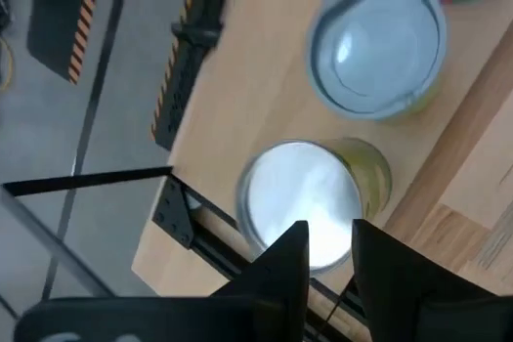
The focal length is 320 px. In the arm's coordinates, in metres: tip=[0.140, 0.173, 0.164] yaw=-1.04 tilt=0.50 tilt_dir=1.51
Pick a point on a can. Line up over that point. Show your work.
Can: at (319, 182)
Spot straight below the gripper: (378, 200)
Error right in the picture ≈ -0.013 m
Error up in the picture ≈ 0.016 m
Picture right, in the arm's axes = (cos(yaw), sin(yaw)) = (cos(-1.04), sin(-1.04)) = (0.506, -0.862)
Picture up, in the arm's axes = (-sin(yaw), cos(yaw)) = (0.862, 0.506)
Move = error right × picture right + error up × picture up = -0.013 × (0.506, -0.862) + 0.016 × (0.862, 0.506) = (0.007, 0.019) m
Goal = tip + move = (0.140, 0.173) + (0.007, 0.019) = (0.147, 0.192) m
Distance to move = √(0.007² + 0.019²) = 0.02025 m
Lined up before the move (within 0.02 m)? 0.02025 ≥ 0.02, so no
